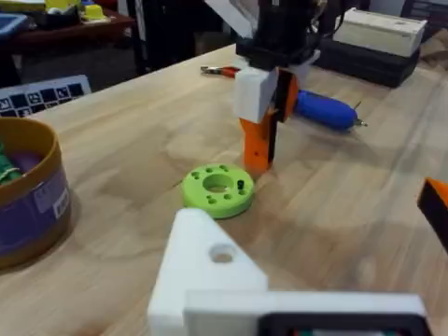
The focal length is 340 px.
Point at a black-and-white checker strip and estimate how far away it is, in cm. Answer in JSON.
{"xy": [20, 101], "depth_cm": 135.6}
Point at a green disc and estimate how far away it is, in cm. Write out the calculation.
Location: (217, 183)
Edge pixels: (182, 190), (253, 190)
Size in pixels = 253 − 182 = 71 px
True size ≈ 8.5 cm
Depth = focal length × true size / size in pixels = 340 × 8.5 / 71 = 40.7 cm
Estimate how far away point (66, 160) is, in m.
0.474
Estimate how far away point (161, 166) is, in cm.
47.5
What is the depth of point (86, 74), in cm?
314.0
